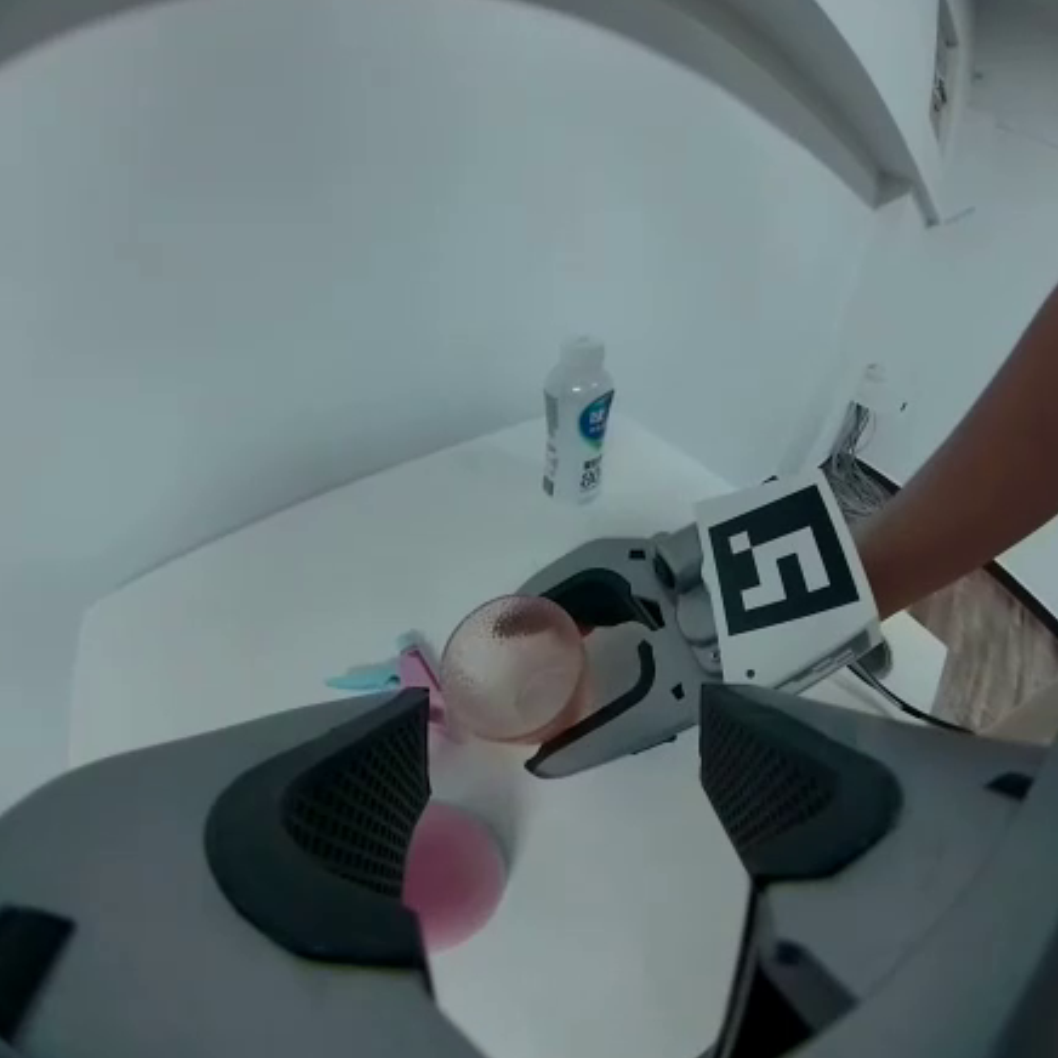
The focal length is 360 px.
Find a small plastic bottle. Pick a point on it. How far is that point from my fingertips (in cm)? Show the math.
Where the fingertips would meet: pixel (595, 681), depth ≈ 11.0 cm
Small plastic bottle: pixel (571, 416), depth ≈ 34.0 cm
Ahead = object depth − fingertip depth = 34.0 − 11.0 = 23.0 cm
Right of the fingertips ≈ -0.7 cm
Down from the fingertips ≈ -14.6 cm
Distance = √(ahead² + right² + down²) = √(23.0² + (-0.7)² + (-14.6)²) = 27.3 cm
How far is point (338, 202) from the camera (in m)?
0.264
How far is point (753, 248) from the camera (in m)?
0.656
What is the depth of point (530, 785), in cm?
21.6
